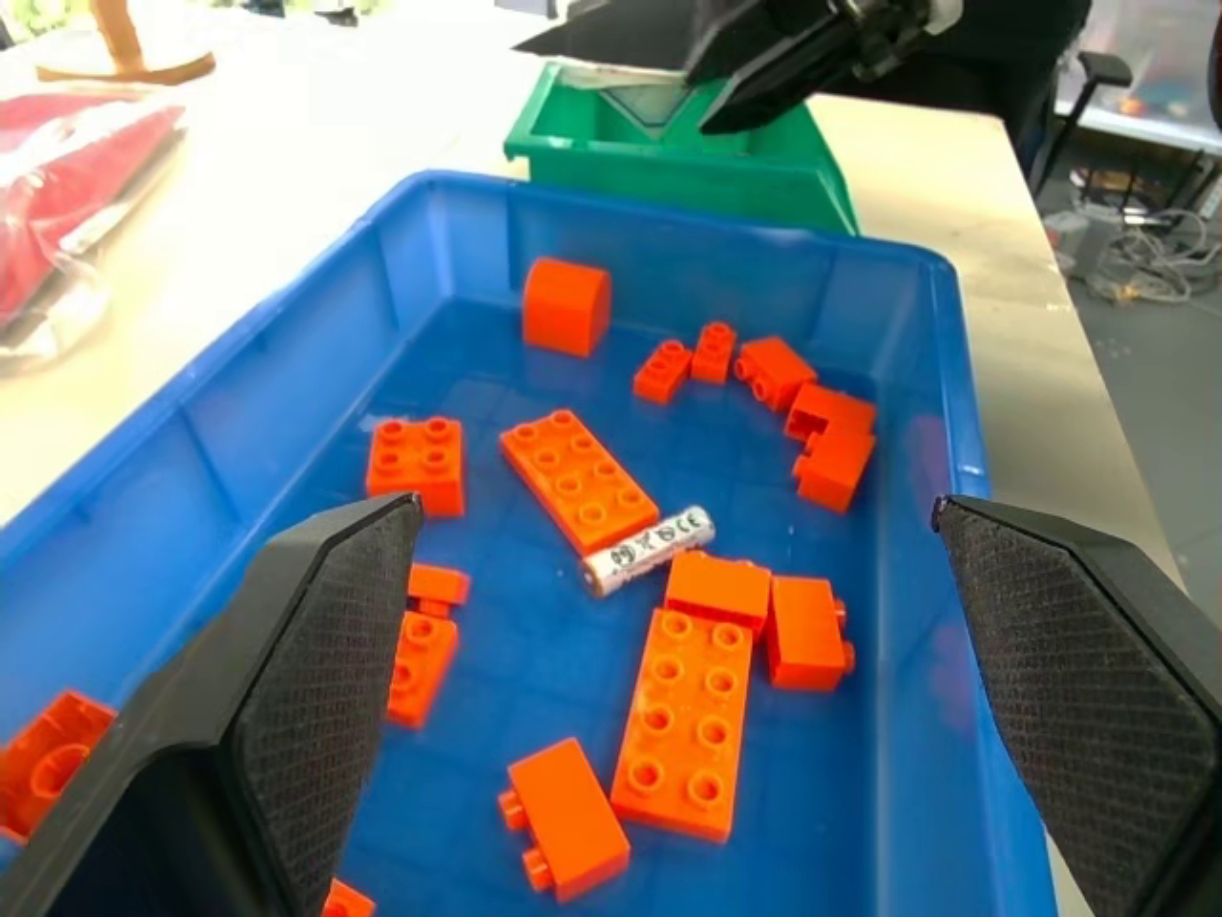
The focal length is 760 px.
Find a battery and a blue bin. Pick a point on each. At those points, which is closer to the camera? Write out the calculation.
Battery: pixel (617, 564), depth: about 22.9 cm
Blue bin: pixel (884, 803), depth: about 19.1 cm
Compare the depths: 19.1 < 22.9
Answer: blue bin
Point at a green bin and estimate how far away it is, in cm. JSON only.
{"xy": [673, 172], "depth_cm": 32.5}
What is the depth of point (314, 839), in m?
0.067
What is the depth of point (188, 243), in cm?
39.6
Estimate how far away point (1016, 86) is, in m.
0.711
